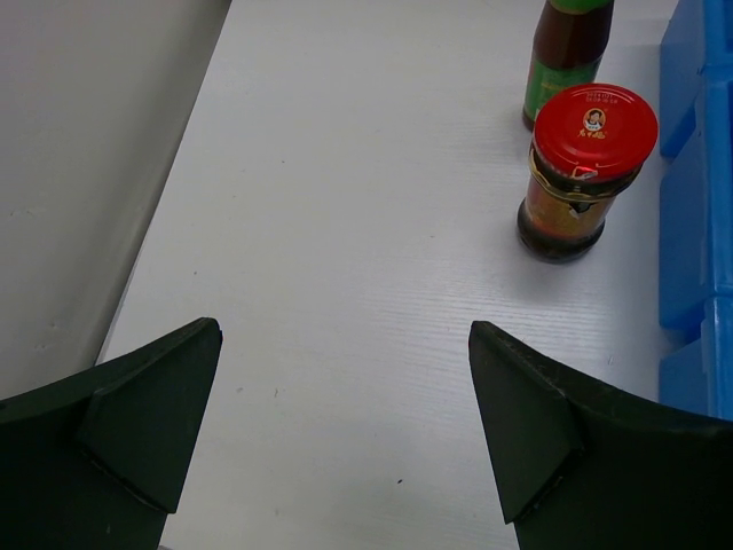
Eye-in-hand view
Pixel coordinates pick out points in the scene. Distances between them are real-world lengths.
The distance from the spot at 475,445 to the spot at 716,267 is 19.5 cm.
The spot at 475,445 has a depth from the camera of 33.9 cm.
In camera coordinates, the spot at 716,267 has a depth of 23.9 cm.
